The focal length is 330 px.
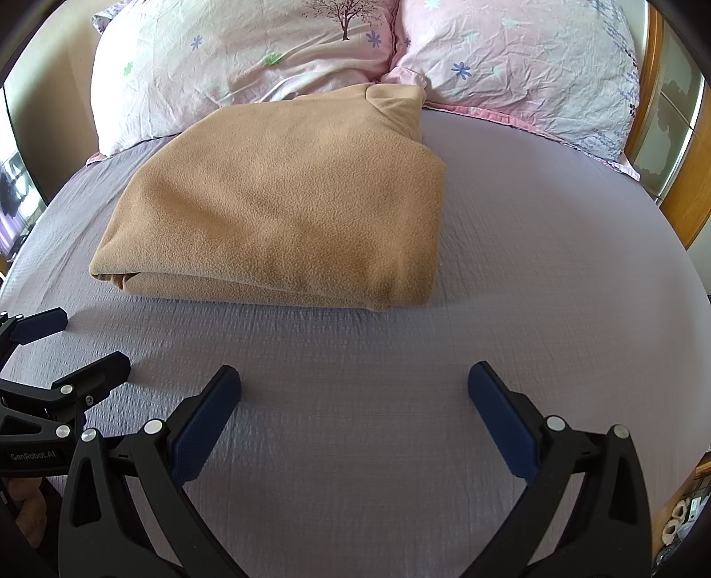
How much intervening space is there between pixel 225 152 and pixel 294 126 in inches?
1.46

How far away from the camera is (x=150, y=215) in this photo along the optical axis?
12.6 centimetres

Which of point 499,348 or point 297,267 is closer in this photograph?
point 297,267

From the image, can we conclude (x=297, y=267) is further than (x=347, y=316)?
No

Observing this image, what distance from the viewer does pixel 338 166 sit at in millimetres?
123

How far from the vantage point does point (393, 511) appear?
9.9 centimetres

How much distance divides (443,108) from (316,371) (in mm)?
383

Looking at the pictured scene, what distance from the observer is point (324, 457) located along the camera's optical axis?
11.6cm

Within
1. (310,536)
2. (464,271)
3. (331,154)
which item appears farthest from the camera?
(464,271)

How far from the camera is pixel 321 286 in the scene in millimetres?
112

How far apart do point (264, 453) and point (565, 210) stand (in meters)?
0.30

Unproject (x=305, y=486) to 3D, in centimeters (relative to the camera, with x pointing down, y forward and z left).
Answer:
(8.8, 10.8, 2.1)

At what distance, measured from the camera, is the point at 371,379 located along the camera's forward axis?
0.13 m

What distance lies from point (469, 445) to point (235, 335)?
135 mm

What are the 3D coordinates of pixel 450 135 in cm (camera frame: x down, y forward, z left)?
(-18.2, 27.0, -11.3)

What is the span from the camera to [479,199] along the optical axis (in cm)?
20.2

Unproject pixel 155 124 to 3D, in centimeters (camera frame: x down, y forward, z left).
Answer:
(-27.0, 30.4, 30.8)

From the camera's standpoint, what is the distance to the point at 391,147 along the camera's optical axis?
12.3 centimetres

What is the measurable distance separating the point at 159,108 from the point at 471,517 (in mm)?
552

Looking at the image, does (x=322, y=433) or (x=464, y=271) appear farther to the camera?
(x=464, y=271)

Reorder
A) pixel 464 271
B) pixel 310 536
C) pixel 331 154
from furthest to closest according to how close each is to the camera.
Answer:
pixel 464 271, pixel 331 154, pixel 310 536

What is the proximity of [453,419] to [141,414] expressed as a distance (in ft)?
0.50

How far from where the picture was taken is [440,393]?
128 millimetres
